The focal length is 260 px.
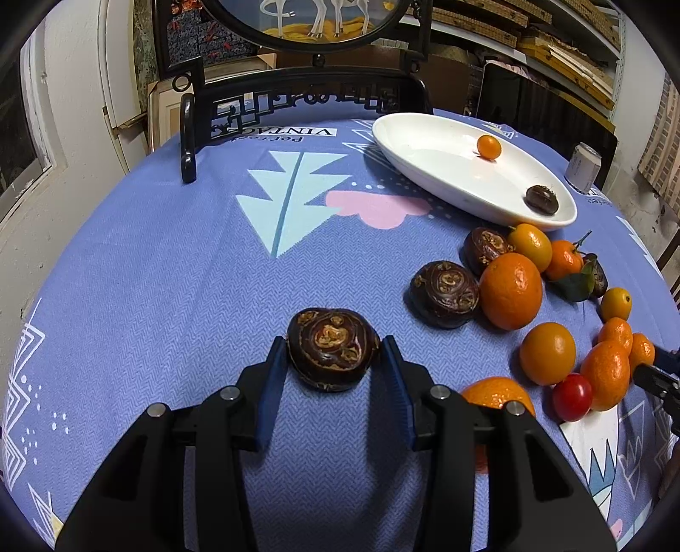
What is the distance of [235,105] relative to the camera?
0.855 ft

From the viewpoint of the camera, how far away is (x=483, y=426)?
62 mm

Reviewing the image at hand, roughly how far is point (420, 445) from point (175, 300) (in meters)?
0.152

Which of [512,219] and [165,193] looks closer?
[512,219]

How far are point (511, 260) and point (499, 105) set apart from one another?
2.597m

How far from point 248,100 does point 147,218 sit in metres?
0.196

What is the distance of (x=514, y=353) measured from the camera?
0.415 ft

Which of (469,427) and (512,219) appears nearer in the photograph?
(469,427)

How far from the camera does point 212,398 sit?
0.071 meters

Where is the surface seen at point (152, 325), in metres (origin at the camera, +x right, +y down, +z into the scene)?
(-0.112, 0.029, 0.128)

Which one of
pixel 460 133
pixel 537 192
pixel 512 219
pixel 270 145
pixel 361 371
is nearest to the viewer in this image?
pixel 361 371

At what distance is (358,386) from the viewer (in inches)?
4.59

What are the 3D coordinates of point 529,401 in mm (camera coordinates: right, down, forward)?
(84, 55, 82)

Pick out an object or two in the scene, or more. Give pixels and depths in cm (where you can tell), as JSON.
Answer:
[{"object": "black ornamental stand", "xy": [298, 94], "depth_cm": 28.9}, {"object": "cherry tomato", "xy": [573, 397]}, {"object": "white oval plate", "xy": [434, 170]}, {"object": "dark brown water chestnut", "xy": [332, 348]}]

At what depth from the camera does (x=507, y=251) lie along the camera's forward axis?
153mm

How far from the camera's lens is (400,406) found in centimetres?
7.8

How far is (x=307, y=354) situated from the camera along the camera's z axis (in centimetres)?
10.6

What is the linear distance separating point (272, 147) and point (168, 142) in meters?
0.214
